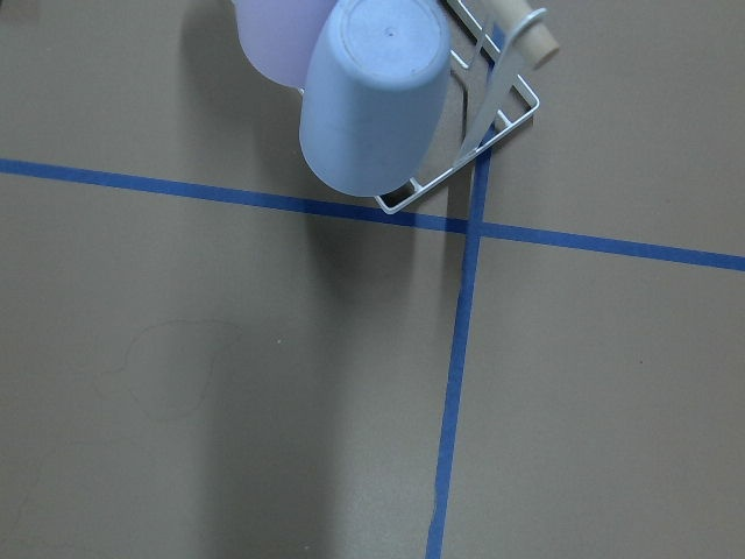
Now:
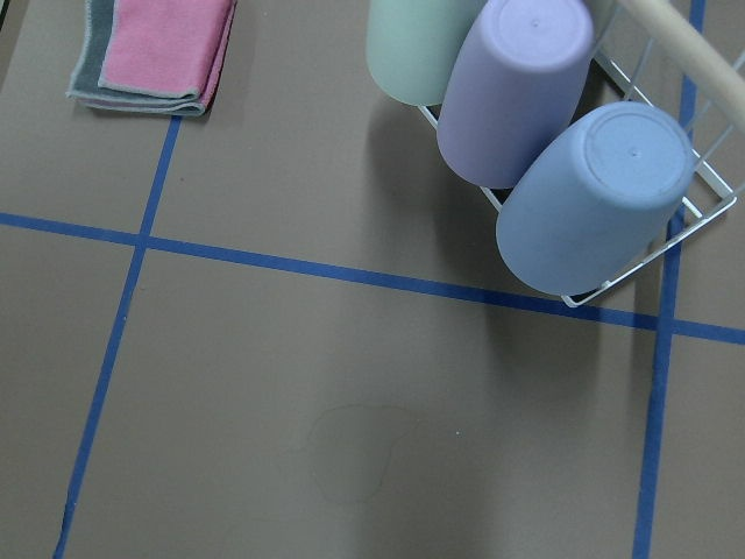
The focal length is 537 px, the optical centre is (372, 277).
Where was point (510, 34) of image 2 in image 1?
out of view
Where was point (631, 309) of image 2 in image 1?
[444, 214]
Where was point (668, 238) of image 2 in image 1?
[480, 145]
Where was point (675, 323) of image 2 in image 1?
[483, 226]
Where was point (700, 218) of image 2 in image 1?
[508, 125]
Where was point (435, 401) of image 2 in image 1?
[257, 312]
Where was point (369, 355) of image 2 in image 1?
[188, 270]
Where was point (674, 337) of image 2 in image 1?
[482, 239]
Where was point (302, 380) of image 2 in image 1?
[117, 299]
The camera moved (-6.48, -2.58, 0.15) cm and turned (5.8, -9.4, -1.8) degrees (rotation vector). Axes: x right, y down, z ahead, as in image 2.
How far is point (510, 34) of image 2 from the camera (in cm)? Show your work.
Match in image 1: out of view, so can't triangulate
Estimated depth ~ 25.2 cm
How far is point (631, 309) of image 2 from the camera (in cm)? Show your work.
Match in image 1: (444, 214)
Lens distortion: small
Without the rotation = (444, 214) rotated by (-5.8, 9.4, 1.8) degrees = (537, 271)
Parallax in x = 537 - 631 = -94 px
Pixels from centre = 537 - 372 = 165 px
Depth = (focal length * move right - pixels from centre * move ahead) / parallax = (537 * (-6.48) - 165 * 0.15) / (-94) = (-3479.76 - 24.75) / (-94) = -3504.51 / (-94) = 37.3 cm
